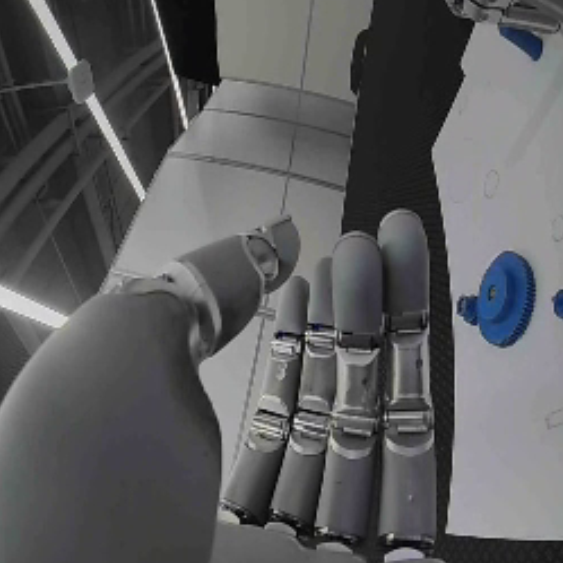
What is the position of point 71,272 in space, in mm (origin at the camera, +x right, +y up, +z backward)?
(-2035, 137, -2542)

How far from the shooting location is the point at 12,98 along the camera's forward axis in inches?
66.30

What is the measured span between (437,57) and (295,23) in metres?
1.657

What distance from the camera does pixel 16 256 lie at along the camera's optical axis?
1.739 meters

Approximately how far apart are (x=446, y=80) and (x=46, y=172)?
7.998 feet

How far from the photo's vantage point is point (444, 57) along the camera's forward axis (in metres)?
0.387

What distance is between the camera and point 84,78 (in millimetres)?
1514

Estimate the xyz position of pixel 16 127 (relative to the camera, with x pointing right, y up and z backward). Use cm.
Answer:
(-205.2, 113.2, -180.1)

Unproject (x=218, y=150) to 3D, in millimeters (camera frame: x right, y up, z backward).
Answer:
(-403, 724, -2018)

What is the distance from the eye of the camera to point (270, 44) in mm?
1863

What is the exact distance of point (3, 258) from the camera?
1.629 m

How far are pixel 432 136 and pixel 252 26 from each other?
6.030ft

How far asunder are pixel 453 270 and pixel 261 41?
202.3 centimetres

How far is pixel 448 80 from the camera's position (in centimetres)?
37.0

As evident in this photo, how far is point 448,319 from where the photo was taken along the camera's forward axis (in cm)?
29.8

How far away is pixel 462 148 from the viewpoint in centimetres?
31.8
